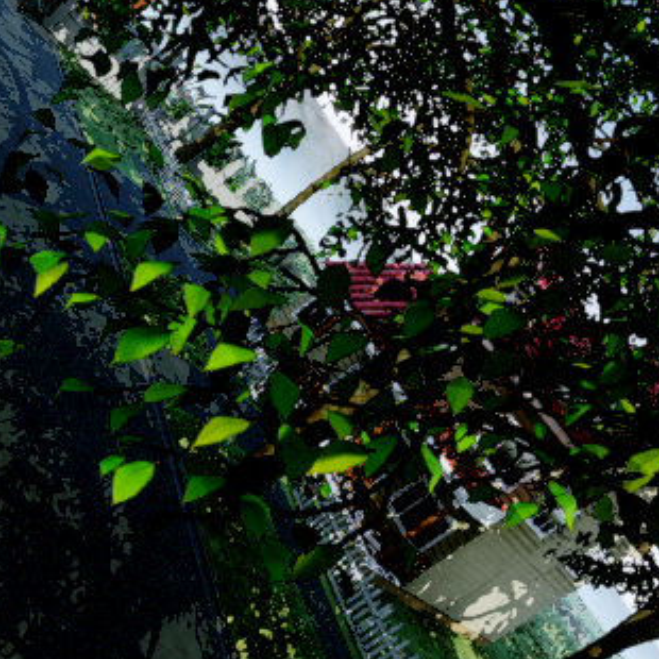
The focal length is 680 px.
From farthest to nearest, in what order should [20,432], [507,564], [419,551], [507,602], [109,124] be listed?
[109,124] → [507,602] → [507,564] → [419,551] → [20,432]

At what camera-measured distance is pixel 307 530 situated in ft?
6.07

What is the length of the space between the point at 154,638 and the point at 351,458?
8111mm

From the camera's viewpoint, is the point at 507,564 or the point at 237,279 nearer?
the point at 237,279

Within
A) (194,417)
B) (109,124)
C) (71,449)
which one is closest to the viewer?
(71,449)

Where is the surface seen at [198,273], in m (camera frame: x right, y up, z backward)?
(-4.36, 1.79, -23.59)

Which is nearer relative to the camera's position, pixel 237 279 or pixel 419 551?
pixel 237 279

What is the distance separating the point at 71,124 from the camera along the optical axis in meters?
22.7

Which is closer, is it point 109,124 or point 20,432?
point 20,432

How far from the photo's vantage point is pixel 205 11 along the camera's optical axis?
93.7 inches

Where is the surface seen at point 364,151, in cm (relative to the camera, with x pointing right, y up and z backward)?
(187, 880, -3541)

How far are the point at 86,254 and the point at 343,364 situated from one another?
9.72 m

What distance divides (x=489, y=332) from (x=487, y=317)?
0.18ft

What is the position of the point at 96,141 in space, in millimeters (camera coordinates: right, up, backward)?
(-7733, 6167, -24004)

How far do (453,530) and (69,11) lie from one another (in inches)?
1007

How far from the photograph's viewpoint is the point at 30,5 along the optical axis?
27.4 metres

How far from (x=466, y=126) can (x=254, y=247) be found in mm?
4835

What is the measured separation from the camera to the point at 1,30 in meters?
22.8

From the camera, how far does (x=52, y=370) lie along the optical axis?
1106 cm

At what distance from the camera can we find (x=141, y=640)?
8345 millimetres

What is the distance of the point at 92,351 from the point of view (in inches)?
504

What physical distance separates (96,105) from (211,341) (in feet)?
43.1

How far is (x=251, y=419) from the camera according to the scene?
216cm
